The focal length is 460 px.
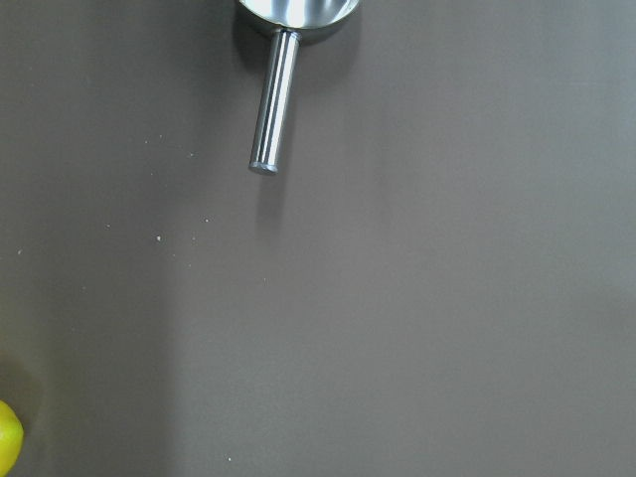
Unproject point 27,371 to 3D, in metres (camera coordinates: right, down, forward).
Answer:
(-0.211, 0.097, 0.331)

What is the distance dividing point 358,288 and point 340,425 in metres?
0.108

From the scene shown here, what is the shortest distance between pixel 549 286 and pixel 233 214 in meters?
0.260

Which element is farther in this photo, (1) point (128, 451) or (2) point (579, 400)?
(2) point (579, 400)

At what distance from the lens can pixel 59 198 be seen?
0.331 metres

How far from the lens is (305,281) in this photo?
0.352m

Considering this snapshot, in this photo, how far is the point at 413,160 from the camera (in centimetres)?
35.9

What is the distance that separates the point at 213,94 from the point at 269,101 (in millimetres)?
69

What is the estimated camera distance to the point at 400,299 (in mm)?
360

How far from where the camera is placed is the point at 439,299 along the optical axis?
364 mm

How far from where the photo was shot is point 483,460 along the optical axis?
0.371 metres

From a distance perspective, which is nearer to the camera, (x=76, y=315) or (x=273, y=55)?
(x=273, y=55)

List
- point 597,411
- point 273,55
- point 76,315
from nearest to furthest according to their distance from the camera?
point 273,55
point 76,315
point 597,411

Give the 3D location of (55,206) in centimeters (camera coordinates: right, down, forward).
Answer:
(-19.0, -2.2, 33.1)

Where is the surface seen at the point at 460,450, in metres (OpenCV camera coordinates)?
(0.113, 0.171, 0.368)

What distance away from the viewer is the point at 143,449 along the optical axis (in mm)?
341

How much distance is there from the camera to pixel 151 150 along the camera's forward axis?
13.27 inches

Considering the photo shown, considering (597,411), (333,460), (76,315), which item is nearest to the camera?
(76,315)

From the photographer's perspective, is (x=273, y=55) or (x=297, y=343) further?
(x=297, y=343)

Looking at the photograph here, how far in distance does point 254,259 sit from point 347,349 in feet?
0.327

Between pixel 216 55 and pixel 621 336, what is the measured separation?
1.299 ft

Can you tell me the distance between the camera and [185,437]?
344mm

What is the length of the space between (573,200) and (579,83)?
0.095m
